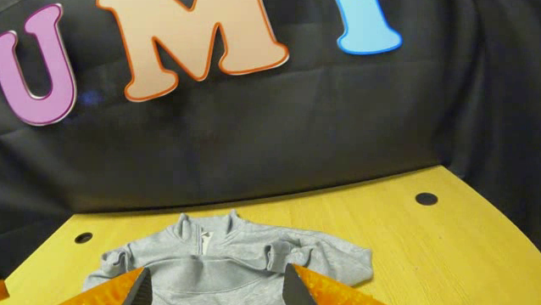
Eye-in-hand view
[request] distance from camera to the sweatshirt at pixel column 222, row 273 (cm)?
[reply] 41.0 cm
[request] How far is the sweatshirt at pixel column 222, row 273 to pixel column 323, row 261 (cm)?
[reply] 16.9 cm
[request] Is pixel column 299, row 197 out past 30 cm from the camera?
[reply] Yes
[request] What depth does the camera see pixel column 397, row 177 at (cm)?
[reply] 65.4 cm
